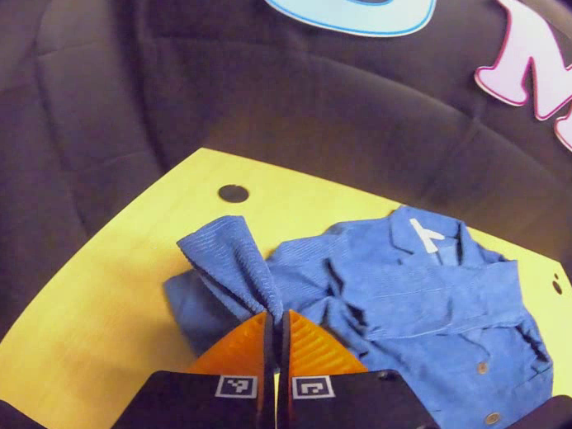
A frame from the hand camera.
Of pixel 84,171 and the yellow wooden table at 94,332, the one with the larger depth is pixel 84,171.
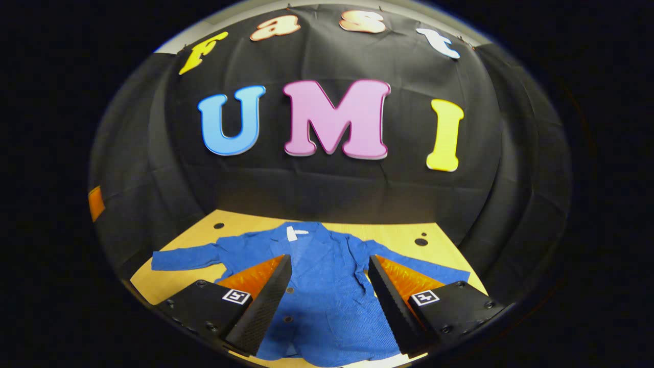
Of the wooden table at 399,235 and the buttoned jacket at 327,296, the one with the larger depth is the wooden table.
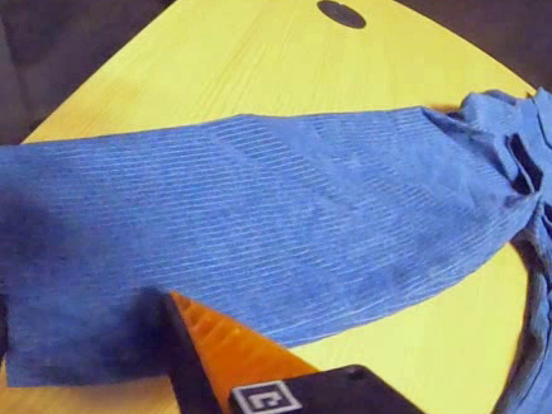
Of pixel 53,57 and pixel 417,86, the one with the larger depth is pixel 53,57.
